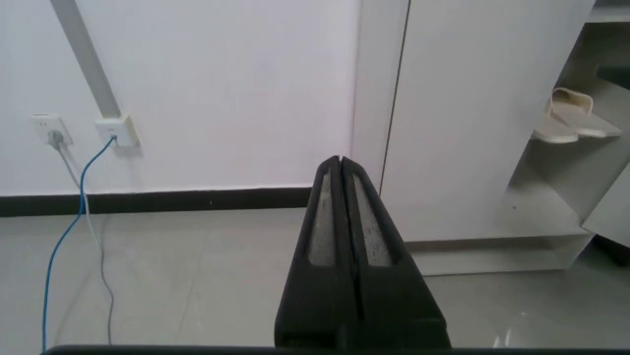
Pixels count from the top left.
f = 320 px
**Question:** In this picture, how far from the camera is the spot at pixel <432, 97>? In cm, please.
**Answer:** It's 47.2 centimetres away.

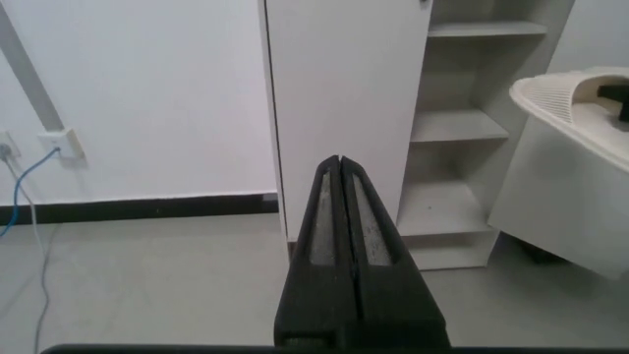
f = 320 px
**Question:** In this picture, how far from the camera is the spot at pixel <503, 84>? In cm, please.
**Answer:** It's 67.2 centimetres away.

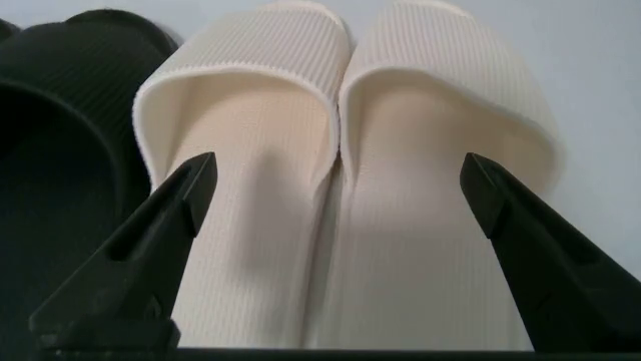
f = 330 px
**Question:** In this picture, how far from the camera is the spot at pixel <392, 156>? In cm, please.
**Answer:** It's 20.5 centimetres away.

